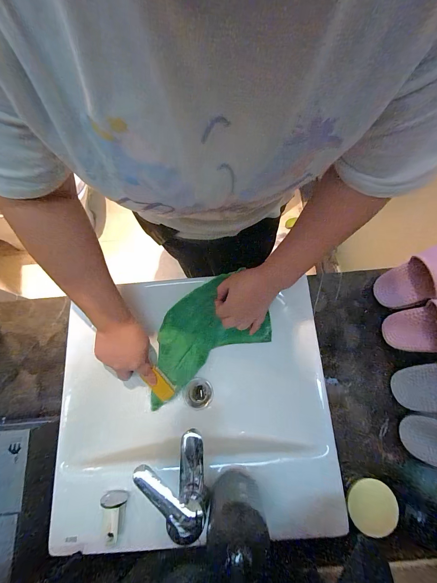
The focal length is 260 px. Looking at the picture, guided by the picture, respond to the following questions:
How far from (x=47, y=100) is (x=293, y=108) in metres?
0.180

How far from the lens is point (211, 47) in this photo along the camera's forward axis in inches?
6.77

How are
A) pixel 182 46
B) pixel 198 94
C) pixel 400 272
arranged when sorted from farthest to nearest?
pixel 400 272, pixel 198 94, pixel 182 46

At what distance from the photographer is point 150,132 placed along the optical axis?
8.37 inches

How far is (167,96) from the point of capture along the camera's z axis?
0.194m

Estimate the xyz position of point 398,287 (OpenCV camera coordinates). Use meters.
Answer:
(0.387, -0.008, 0.566)

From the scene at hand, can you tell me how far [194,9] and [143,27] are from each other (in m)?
0.033

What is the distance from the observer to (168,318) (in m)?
0.536

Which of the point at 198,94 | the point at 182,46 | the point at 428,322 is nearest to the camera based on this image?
the point at 182,46

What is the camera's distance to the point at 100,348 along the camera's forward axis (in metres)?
0.467

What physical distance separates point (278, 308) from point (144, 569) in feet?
1.487

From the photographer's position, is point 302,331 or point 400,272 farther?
point 400,272

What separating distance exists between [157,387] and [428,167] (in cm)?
54.7

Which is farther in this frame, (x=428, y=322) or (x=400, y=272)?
(x=400, y=272)

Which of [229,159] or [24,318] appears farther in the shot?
[24,318]

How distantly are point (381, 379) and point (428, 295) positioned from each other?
0.680ft

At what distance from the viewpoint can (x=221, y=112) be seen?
203mm

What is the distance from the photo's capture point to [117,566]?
38.9 centimetres

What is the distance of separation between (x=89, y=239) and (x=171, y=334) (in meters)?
0.240

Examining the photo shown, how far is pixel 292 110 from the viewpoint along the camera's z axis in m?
0.195

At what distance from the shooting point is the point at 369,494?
460 millimetres

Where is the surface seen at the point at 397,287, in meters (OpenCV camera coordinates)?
(0.386, -0.009, 0.567)

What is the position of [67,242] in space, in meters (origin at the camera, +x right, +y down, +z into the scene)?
(-0.223, -0.072, 0.389)
